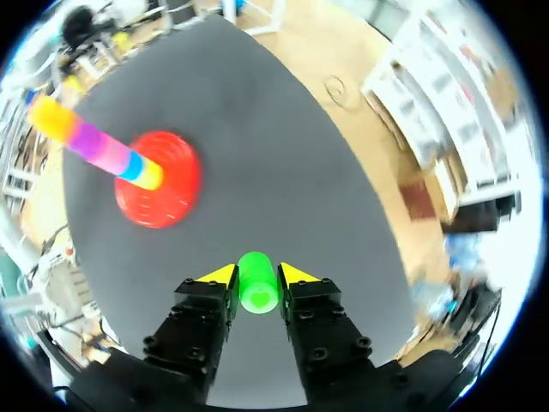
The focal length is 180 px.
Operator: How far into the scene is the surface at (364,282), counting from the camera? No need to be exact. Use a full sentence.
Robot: From where the picture was taken, the surface at (364,282) is about 29 cm away.
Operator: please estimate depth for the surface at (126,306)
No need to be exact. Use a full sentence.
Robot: The surface at (126,306) is at a depth of 25 cm.
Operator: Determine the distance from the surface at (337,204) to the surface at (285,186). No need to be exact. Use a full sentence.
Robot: A string stretched from the surface at (337,204) to the surface at (285,186) would measure 10 cm.
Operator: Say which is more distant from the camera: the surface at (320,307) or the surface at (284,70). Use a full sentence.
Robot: Of the pair the surface at (320,307) and the surface at (284,70), the one farther out is the surface at (284,70).
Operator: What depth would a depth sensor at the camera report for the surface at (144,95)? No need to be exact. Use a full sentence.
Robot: The surface at (144,95) is at a depth of 31 cm.
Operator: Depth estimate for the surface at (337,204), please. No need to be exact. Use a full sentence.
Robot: From where the picture was taken, the surface at (337,204) is about 30 cm away.
